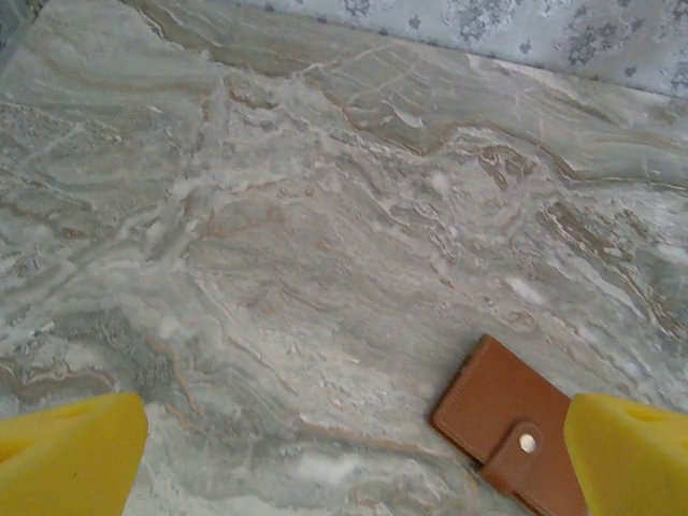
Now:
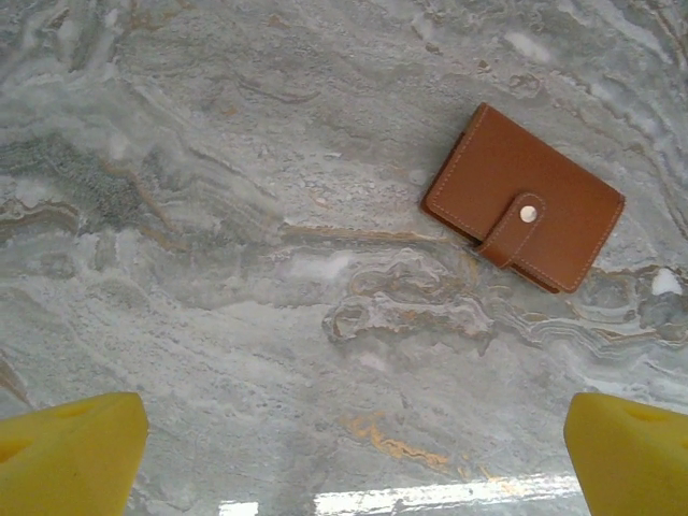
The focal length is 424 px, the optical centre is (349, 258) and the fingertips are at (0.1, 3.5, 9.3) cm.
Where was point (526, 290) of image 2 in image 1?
out of view
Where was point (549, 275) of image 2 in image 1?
[549, 509]
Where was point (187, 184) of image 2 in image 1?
[219, 369]
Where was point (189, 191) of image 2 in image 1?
[219, 376]
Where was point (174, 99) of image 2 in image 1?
[225, 294]
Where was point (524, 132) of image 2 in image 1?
[522, 364]
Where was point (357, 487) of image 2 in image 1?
out of view
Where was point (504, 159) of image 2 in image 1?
[505, 387]
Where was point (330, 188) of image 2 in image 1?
[346, 391]
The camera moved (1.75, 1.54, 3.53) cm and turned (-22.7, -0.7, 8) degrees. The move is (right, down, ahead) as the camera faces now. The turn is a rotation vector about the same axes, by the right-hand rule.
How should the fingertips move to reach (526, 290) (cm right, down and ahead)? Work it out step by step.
In image 1: out of view, so can't triangulate
Estimated depth ≈ 26.5 cm
Right of the camera = (x − centre x) × depth / focal length = (526 − 349) × 26.5 / 424 = 11.1 cm
Down from the camera = (y − centre y) × depth / focal length = (290 − 258) × 26.5 / 424 = 2.0 cm
Offset = (right, down, depth) − fingertips = (11.1, 2.0, 26.5) − (0.1, 3.5, 9.3) = (11.0, -1.5, 17.2) cm
Between the fingers? no
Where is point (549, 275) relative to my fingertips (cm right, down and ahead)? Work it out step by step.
In image 1: (549, 509)
Lens distortion: small, but the point shifts too little to triangulate reliably
Estimated depth ≈ 24.6 cm
Right of the camera = (x − centre x) × depth / focal length = (549 − 349) × 24.6 / 424 = 11.6 cm
Down from the camera = (y − centre y) × depth / focal length = (275 − 258) × 24.6 / 424 = 1.0 cm
Offset = (right, down, depth) − fingertips = (11.6, 1.0, 24.6) − (0.1, 3.5, 9.3) = (11.5, -2.5, 15.3) cm
Between the fingers? no
